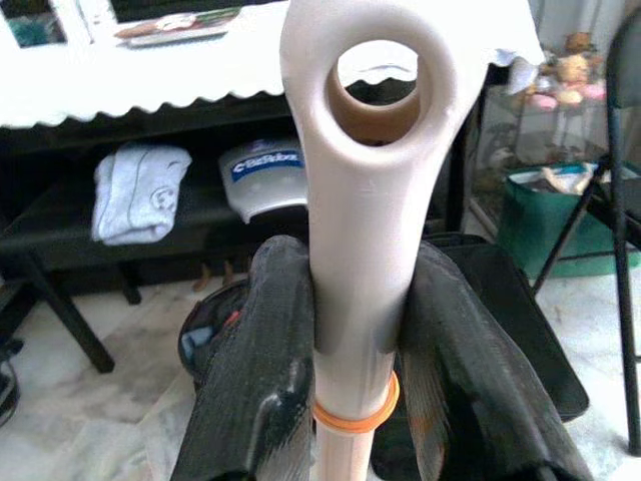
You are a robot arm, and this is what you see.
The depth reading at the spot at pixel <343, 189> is 6 centimeters.
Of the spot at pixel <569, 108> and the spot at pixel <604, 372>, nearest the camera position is the spot at pixel <604, 372>.
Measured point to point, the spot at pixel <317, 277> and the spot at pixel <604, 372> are 107 centimeters apart.
